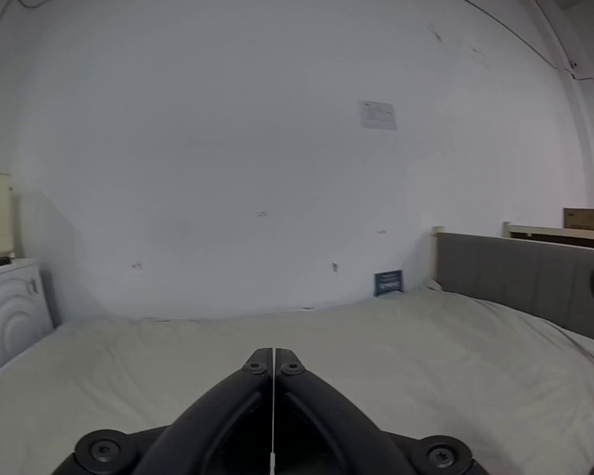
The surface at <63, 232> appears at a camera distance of 92.8 centimetres.
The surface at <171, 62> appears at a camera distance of 97.7 centimetres.
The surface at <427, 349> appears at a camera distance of 65.3 centimetres.
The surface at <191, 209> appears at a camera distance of 106.7 centimetres.
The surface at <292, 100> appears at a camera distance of 112.2 centimetres.
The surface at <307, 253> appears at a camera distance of 118.1 centimetres.
